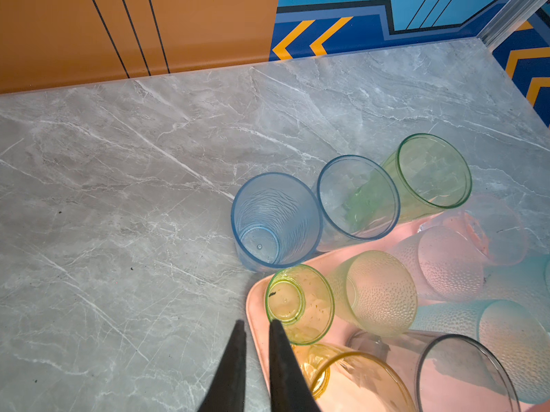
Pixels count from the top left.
**Question:** How much farther from the viewer is pixel 156,199 than pixel 130,292?
**Answer:** approx. 4.3 cm

**Question:** I'm wondering how far pixel 130,292 is from pixel 513,242.
**Answer:** approx. 58.5 cm

**Question:** So how far away from us is pixel 497,158 in this picture?
**Answer:** approx. 47.8 cm

**Question:** What distance is pixel 362,304 from the camera at?
**Answer:** approx. 23.3 cm

**Question:** Please tell me the depth of pixel 513,242 as seen from the camera.
**Answer:** approx. 40.5 cm

